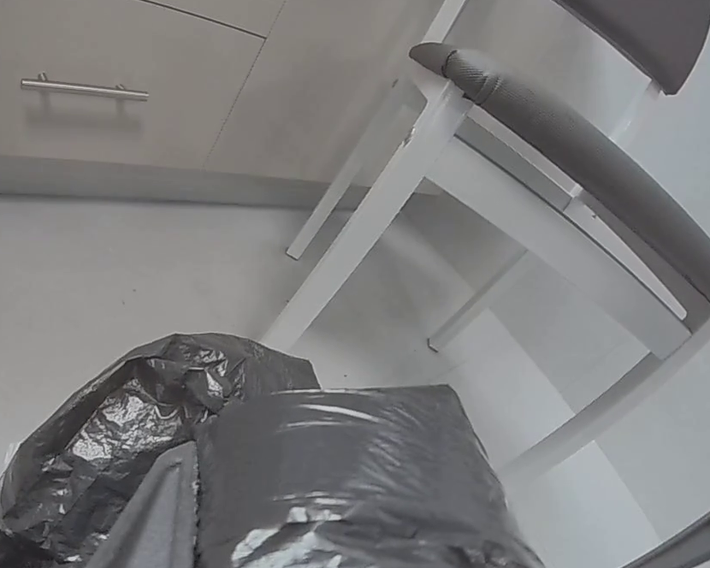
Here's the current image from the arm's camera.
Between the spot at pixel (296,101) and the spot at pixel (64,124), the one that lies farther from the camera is the spot at pixel (296,101).
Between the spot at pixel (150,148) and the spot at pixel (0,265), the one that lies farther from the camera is the spot at pixel (150,148).
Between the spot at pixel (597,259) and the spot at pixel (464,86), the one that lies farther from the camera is the spot at pixel (597,259).
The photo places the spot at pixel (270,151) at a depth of 70 cm.
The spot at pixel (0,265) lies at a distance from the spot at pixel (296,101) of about 49 cm.
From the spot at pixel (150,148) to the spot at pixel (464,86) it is 43 cm.
